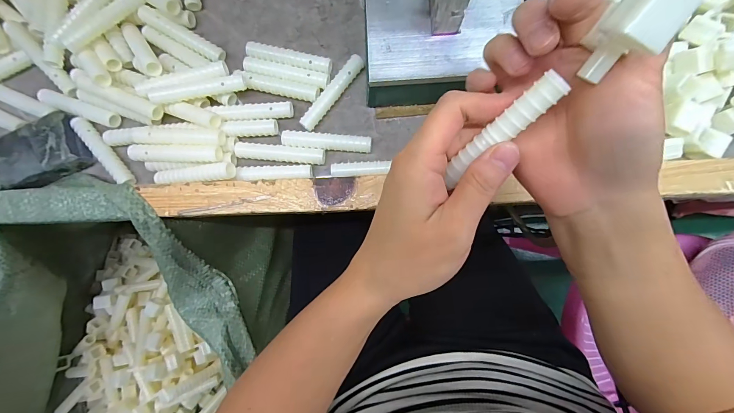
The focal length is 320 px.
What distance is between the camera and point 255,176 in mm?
281

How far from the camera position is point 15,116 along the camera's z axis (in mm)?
310

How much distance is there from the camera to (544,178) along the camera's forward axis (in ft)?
0.58

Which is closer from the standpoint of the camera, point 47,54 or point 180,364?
point 47,54

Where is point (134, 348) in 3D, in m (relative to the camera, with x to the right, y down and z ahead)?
(-0.326, 0.198, 0.448)

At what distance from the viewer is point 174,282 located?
32.3 cm

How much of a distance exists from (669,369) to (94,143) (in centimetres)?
48.3

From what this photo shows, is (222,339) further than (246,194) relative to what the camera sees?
Yes

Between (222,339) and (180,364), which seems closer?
(222,339)

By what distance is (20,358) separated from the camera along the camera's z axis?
0.39m

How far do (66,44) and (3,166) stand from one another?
12.4 cm

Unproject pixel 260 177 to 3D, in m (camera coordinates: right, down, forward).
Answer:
(-0.093, -0.025, 0.281)

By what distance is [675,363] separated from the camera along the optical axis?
0.20 metres

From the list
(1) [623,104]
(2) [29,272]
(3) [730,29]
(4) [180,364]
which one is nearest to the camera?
(1) [623,104]

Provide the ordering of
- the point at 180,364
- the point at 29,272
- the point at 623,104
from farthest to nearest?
the point at 180,364 → the point at 29,272 → the point at 623,104

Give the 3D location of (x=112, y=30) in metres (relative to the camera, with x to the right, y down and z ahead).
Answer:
(-0.237, -0.164, 0.299)

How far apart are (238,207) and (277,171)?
45mm

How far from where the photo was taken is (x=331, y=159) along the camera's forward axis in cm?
29.5

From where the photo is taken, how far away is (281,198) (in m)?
0.27

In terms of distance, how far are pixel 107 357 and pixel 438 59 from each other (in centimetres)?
57.6

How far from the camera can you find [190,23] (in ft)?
1.00

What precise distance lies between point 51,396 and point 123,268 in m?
0.20
